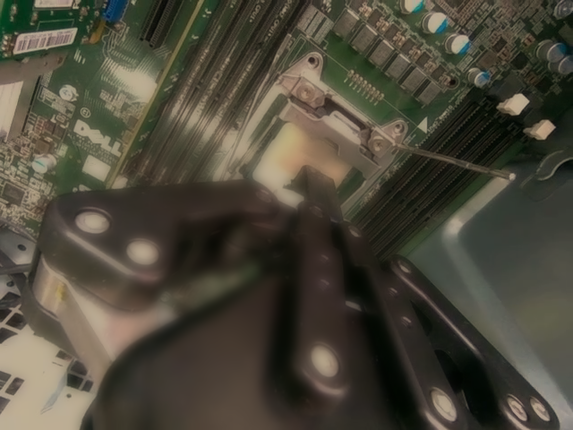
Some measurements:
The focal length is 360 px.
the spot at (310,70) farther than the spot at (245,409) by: 11.4 centimeters.
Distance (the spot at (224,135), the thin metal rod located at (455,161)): 11.2 centimeters.
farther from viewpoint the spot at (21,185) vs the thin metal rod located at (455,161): The spot at (21,185).
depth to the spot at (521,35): 16.1 centimeters.
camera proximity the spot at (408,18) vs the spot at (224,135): The spot at (408,18).
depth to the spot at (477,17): 15.8 centimeters.
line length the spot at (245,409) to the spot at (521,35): 19.2 centimeters.
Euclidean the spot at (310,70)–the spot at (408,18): 4.8 centimeters.
